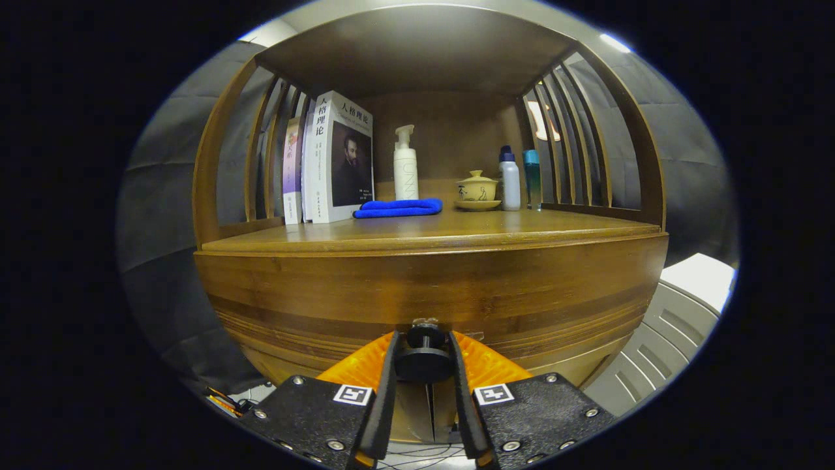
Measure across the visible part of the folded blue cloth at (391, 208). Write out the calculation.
True span ≈ 14.2 cm
Edges: (356, 210), (442, 206)
Apparent span = sqrt((442 - 356)^2 + (210 - 206)^2) = 86 px
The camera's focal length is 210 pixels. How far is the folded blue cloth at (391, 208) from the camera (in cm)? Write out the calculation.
Depth = focal length * true span / apparent span = 210 * 14.2 / 86 = 34.7 cm
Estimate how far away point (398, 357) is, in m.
0.10
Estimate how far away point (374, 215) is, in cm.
33.4
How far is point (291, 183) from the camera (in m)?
0.31
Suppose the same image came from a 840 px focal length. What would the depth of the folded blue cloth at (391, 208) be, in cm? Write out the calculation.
Depth = focal length * true span / apparent span = 840 * 14.2 / 86 = 138.7 cm
